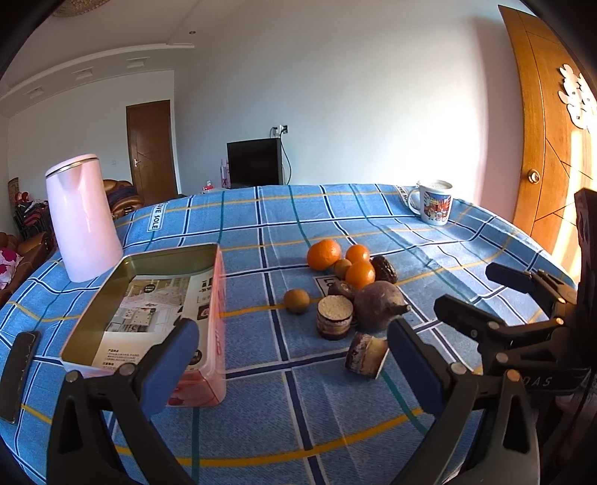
Pixel (x=441, y=275) sits 276 millimeters from the camera.
From where the picture was taken, the desk at (x=336, y=429) is about 121 millimeters away.
The small brown round fruit at (x=297, y=300) lies at roughly 230 millimeters from the camera.
Looking at pixel (x=381, y=138) and pixel (x=105, y=163), the camera sits closer to pixel (x=381, y=138).
Looking through the camera, the open pink tin at (x=149, y=310) is about 233 millimeters away.
In camera coordinates, pixel (x=223, y=377) has a depth of 157 millimeters.
Looking through the camera, pixel (x=168, y=274) is about 296 millimeters away.
